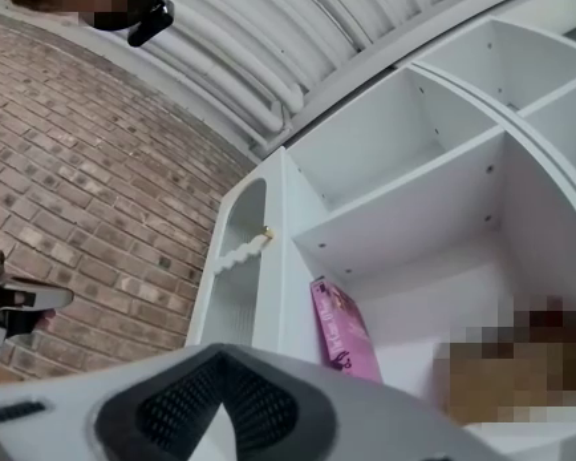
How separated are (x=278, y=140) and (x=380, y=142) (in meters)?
0.72

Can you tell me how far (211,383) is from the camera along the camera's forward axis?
0.08 meters

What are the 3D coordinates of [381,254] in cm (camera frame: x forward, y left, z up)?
(42.1, -19.6, -4.6)

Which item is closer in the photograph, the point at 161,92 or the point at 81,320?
the point at 81,320

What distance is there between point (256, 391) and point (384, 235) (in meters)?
0.36

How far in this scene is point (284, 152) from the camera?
56.8 cm

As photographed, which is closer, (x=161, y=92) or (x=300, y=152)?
(x=300, y=152)

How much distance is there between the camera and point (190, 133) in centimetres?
90.0

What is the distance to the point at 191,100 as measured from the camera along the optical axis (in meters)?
1.04

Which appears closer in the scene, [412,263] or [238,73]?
[412,263]

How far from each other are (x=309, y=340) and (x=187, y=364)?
0.900 ft

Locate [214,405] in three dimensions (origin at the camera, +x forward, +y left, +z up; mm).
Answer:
(80, 34, -95)

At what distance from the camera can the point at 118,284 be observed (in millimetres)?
400

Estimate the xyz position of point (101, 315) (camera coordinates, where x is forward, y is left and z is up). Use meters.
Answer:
(0.332, 0.456, -0.213)

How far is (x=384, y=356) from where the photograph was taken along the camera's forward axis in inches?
14.26

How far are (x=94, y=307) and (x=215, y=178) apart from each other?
0.75 m

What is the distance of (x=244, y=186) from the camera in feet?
2.03

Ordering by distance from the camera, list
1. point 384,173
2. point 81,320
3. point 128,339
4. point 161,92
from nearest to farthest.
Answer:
1. point 81,320
2. point 128,339
3. point 384,173
4. point 161,92

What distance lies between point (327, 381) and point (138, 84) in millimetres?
1313

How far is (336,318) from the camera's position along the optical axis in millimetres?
309

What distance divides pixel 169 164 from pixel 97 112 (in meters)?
0.38

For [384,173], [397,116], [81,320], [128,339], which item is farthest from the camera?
[384,173]

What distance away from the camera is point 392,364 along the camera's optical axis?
345 mm
